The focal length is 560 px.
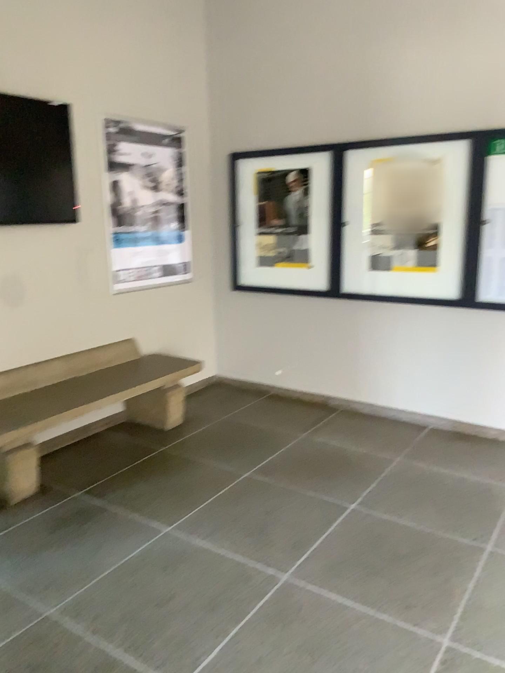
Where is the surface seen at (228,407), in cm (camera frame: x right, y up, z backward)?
(-18, -62, -443)

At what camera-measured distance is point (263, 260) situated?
4676 millimetres

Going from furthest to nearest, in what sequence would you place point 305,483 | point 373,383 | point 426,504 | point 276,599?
1. point 373,383
2. point 305,483
3. point 426,504
4. point 276,599

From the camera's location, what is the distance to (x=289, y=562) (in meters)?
2.47

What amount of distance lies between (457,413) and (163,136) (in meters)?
2.95

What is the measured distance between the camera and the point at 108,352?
3967 millimetres

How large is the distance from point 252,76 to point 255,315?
6.29 ft

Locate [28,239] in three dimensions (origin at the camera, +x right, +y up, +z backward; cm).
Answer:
(-135, 55, -342)

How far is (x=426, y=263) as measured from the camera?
3900mm

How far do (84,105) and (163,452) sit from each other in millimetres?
2306

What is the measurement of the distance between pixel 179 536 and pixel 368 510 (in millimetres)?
968

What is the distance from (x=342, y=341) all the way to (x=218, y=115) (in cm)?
213

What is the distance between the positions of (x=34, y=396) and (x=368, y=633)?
2.17m

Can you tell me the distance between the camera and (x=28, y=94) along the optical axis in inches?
132

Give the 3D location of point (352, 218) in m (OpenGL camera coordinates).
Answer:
(0.74, 0.82, -4.14)

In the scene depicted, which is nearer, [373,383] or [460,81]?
[460,81]

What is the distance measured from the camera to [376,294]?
414 centimetres

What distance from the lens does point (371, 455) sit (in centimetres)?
353

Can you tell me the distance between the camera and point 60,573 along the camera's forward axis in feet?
7.96

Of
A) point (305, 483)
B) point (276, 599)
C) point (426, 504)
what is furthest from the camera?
point (305, 483)

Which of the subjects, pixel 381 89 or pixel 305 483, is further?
pixel 381 89

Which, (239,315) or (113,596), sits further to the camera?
(239,315)

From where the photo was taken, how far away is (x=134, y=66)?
12.9 feet
